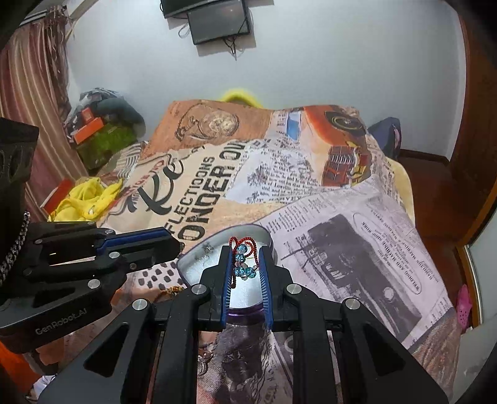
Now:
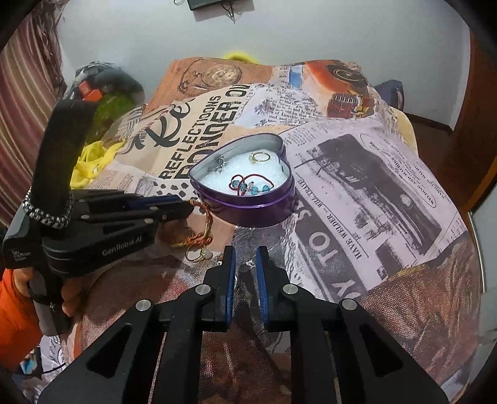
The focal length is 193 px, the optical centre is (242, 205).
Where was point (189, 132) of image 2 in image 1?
[182, 201]
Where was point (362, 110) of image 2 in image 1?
[358, 172]
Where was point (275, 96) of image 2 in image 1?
[269, 161]
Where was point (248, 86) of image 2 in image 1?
[244, 146]
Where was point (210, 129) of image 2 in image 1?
[202, 199]
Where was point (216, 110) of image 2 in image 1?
[209, 176]
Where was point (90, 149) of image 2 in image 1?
[87, 188]
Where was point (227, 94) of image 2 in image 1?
[221, 155]
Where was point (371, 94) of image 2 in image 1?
[369, 144]
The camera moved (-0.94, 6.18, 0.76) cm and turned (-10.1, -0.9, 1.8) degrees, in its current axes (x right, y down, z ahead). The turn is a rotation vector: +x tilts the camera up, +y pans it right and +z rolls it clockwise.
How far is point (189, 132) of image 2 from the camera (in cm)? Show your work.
Same point in image 1: (182, 201)
Lens distortion: too large to triangulate
Depth by eye ≈ 29.3 cm
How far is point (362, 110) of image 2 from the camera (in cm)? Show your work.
Same point in image 1: (358, 172)
Lens distortion: too large to triangulate
Depth by eye ≈ 29.7 cm
